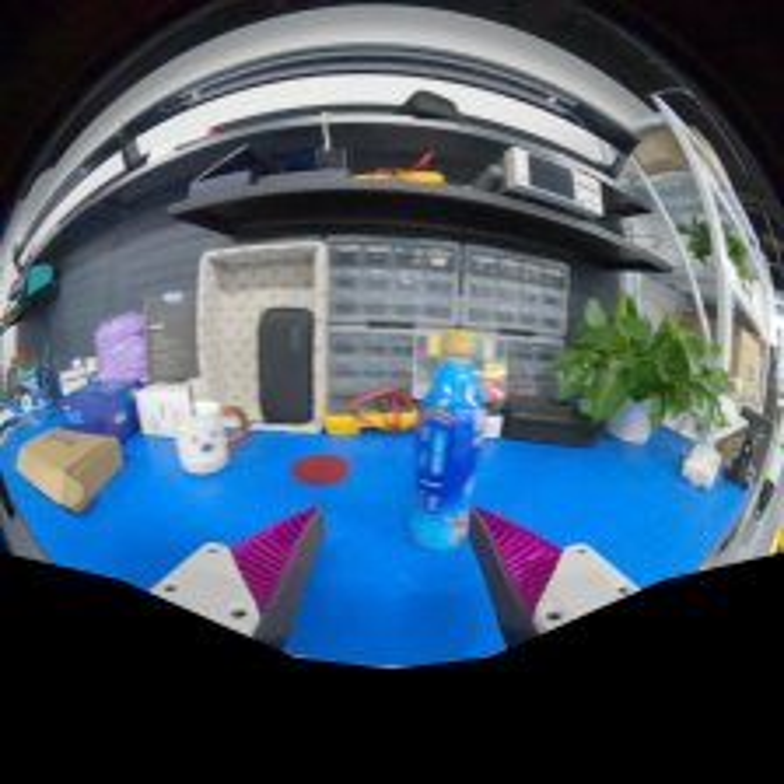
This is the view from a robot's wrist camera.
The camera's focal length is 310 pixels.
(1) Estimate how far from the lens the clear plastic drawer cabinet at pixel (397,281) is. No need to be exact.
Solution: 60 centimeters
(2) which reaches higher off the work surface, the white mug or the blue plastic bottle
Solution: the blue plastic bottle
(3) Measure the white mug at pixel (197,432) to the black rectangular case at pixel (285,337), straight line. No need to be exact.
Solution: 23 centimeters
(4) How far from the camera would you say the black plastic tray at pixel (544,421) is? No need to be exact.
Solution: 53 centimeters
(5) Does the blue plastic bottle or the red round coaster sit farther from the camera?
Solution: the red round coaster
